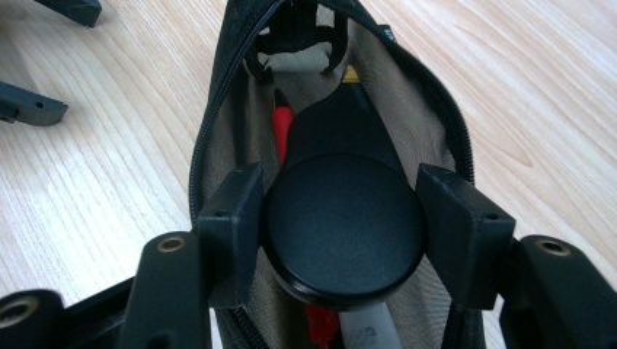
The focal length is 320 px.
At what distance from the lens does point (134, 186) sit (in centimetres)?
17.2

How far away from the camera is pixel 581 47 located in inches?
9.20

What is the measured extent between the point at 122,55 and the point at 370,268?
0.210 metres

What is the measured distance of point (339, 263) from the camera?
7.4 centimetres

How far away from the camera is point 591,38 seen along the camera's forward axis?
23.8cm

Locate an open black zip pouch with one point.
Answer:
[226, 95]

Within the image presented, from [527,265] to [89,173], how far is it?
7.80 inches

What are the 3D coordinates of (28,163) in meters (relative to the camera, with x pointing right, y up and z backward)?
(-0.153, 0.006, -0.172)

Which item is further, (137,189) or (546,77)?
(546,77)

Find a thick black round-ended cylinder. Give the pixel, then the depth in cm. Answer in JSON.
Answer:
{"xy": [342, 224], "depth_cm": 7.8}

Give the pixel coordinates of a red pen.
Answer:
[283, 122]

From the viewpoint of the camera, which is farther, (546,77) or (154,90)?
(546,77)

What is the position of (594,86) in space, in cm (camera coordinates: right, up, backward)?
(20.1, 6.1, -22.0)

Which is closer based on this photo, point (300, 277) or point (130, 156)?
point (300, 277)

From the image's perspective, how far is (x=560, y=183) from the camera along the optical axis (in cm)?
19.0

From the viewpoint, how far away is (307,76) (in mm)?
204

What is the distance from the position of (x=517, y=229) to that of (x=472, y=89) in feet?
0.312

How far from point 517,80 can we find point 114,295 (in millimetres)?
257

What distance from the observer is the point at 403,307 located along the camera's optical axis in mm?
153

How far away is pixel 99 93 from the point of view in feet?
0.628
